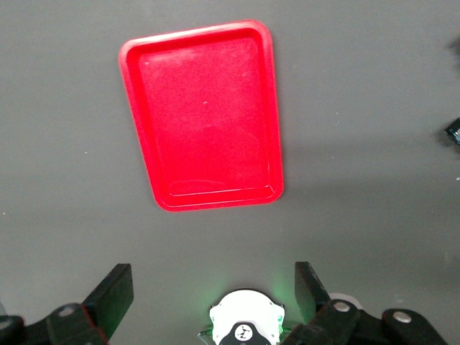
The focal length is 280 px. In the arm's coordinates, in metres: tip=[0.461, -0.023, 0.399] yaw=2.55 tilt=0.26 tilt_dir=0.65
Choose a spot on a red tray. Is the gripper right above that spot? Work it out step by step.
Red tray: at (200, 84)
Where the gripper would land: (244, 138)
Offset right in the picture ≈ -0.081 m
Offset up in the picture ≈ 0.103 m
Picture right, in the arm's axes = (cos(yaw), sin(yaw)) = (cos(2.55), sin(2.55)) = (-0.830, 0.558)
Picture up, in the arm's axes = (-sin(yaw), cos(yaw)) = (-0.558, -0.830)
Move = offset right × picture right + offset up × picture up = -0.081 × (-0.830, 0.558) + 0.103 × (-0.558, -0.830) = (0.010, -0.131) m
Goal = tip + move = (0.461, -0.023) + (0.010, -0.131) = (0.471, -0.154) m
Length of the move = √(0.010² + (-0.131)²) = 0.131 m
Lined up (within 0.02 m)? 0.131 ≥ 0.02, so no
